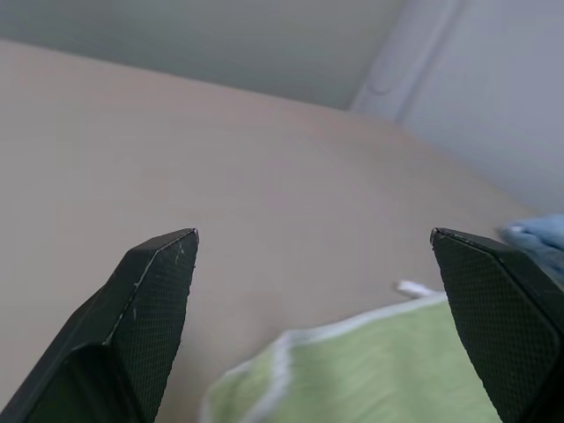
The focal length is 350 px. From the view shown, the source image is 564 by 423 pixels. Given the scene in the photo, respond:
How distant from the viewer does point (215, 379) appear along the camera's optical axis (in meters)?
0.18

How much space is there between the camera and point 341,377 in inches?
8.37

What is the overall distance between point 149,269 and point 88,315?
0.01 m

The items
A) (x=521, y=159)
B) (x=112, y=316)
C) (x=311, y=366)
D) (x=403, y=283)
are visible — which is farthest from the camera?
(x=521, y=159)

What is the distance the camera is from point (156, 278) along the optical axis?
72 mm

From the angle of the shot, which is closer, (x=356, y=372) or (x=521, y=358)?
(x=521, y=358)

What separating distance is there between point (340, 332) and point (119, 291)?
0.677ft

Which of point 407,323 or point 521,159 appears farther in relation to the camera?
point 521,159

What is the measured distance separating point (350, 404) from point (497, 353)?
151 millimetres

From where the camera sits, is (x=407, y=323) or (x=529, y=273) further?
(x=407, y=323)

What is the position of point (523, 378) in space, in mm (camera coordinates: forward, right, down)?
(63, 45, 31)

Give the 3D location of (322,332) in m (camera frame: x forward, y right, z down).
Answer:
(0.238, 0.028, 0.083)

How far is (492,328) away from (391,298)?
0.771 ft

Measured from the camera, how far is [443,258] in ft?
0.31

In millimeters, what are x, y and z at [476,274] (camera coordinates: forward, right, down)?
(79, 44, 14)

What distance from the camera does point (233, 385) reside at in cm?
18.1

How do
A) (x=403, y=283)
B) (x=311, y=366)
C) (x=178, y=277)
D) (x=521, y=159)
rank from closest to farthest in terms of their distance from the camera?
(x=178, y=277) → (x=311, y=366) → (x=403, y=283) → (x=521, y=159)

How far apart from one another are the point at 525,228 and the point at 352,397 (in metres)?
0.46

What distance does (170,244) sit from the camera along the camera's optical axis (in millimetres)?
83

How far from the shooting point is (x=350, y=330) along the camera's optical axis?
0.25 m

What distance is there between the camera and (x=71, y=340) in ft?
0.19

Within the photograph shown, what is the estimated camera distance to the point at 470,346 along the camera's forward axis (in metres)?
0.08
